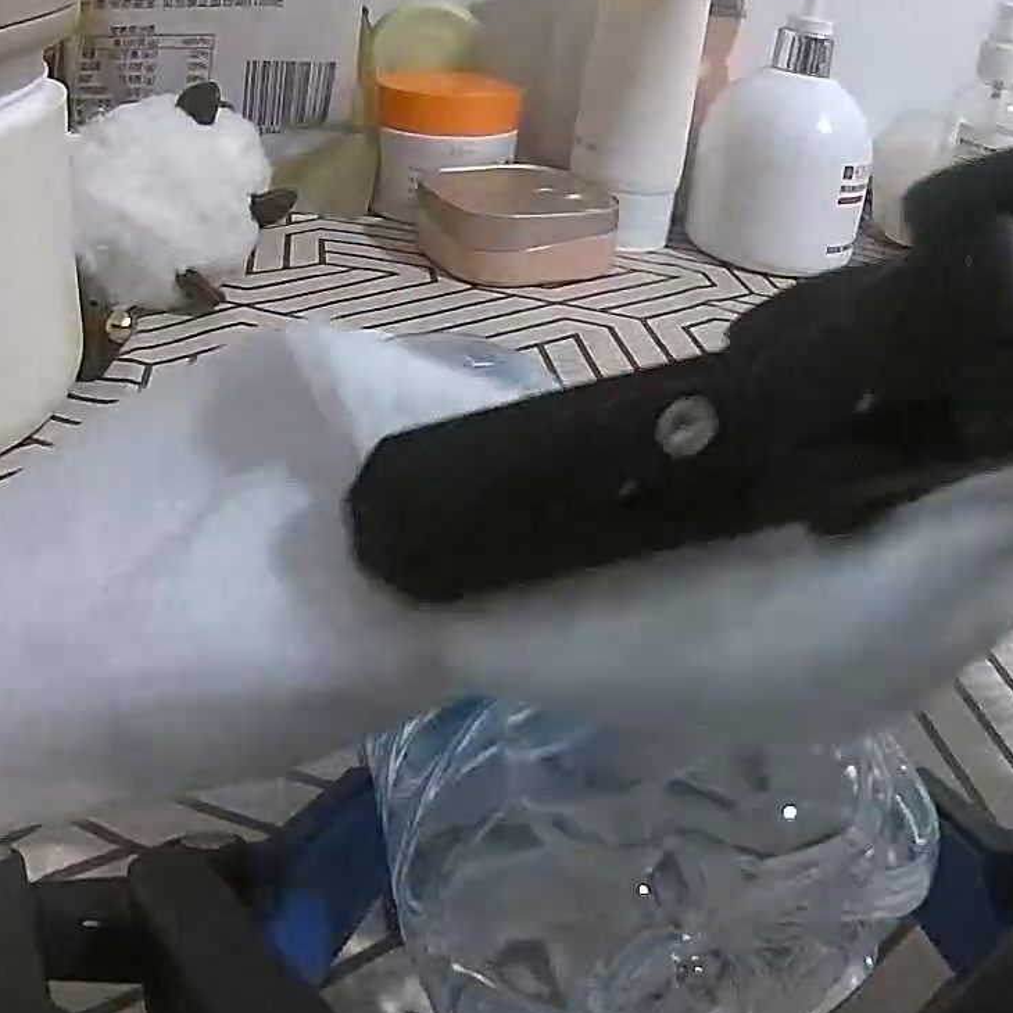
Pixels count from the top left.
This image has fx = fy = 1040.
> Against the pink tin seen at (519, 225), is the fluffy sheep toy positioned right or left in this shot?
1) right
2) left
2
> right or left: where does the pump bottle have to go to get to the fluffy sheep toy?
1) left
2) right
1
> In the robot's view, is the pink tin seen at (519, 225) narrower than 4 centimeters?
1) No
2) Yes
1
